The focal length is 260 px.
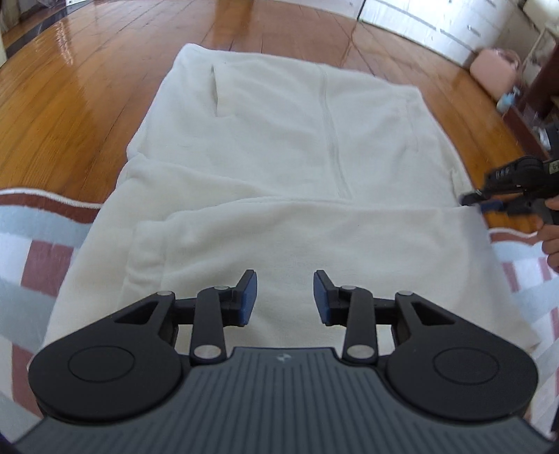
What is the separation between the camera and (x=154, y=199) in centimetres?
21.7

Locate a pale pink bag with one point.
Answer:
[494,72]

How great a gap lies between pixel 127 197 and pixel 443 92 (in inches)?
31.41

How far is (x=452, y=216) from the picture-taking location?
0.935ft

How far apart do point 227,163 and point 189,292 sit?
0.139 m

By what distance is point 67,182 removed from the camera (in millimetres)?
212

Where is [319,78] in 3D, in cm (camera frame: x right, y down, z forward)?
(6.1, -25.5, 38.3)

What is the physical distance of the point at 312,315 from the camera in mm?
198

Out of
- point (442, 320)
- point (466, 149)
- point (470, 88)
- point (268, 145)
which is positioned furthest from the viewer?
point (470, 88)

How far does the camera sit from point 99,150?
0.239 m

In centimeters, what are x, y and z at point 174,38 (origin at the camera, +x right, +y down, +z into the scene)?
(-23.6, -41.3, 41.2)

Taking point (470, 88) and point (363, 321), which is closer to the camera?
point (363, 321)

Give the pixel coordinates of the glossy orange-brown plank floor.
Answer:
(70,91)

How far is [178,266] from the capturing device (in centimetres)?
18.6

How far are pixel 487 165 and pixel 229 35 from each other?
636 millimetres

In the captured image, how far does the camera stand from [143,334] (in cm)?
6.3

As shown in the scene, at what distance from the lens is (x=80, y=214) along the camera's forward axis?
19.9 cm

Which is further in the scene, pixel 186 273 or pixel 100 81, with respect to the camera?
pixel 100 81

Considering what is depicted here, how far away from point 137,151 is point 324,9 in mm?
938

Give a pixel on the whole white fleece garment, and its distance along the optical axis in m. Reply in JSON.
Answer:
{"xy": [297, 147], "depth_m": 0.290}
